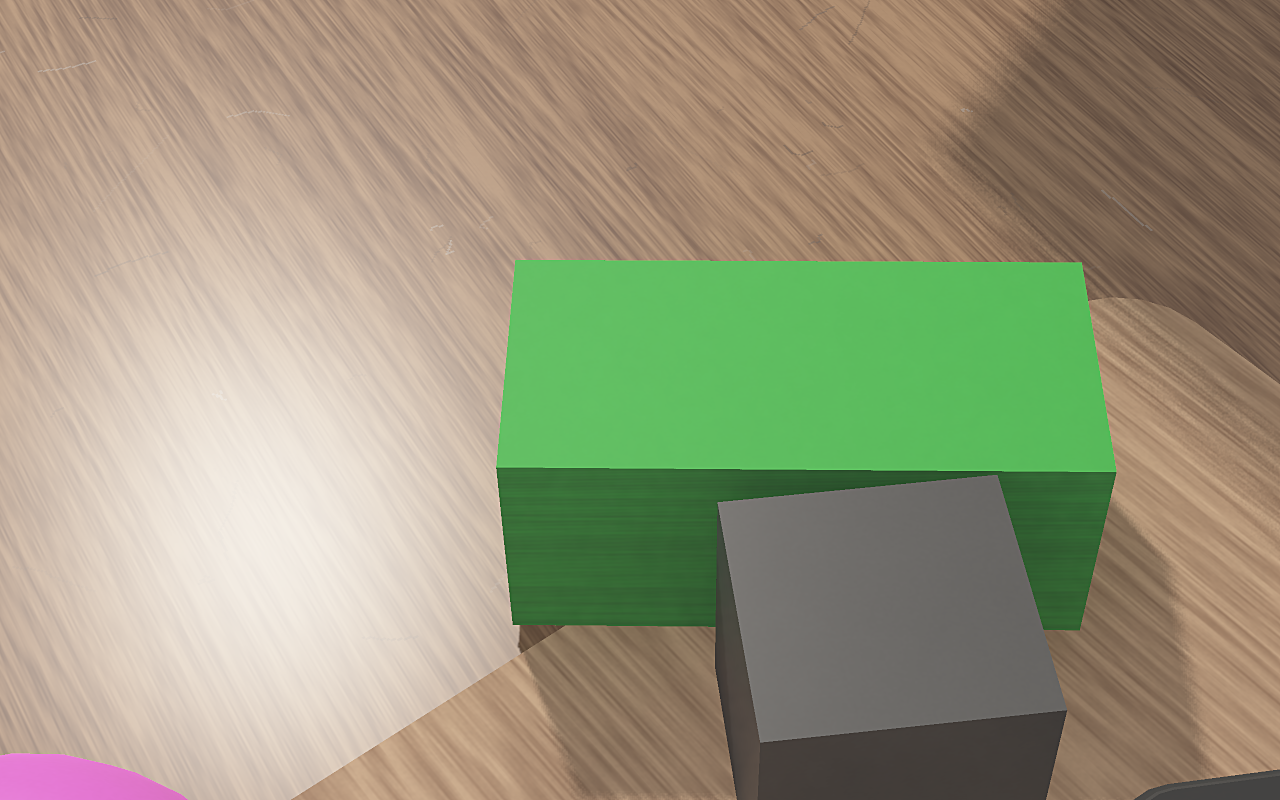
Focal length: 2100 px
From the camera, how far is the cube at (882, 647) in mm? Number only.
280

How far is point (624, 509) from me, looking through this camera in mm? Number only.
311

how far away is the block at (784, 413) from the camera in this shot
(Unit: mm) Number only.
311

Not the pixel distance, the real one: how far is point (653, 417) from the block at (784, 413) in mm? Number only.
19

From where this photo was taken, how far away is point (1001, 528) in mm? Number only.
293

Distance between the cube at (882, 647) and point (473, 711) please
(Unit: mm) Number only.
73

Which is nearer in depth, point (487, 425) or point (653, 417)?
point (653, 417)

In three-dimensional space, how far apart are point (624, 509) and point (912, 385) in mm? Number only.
47

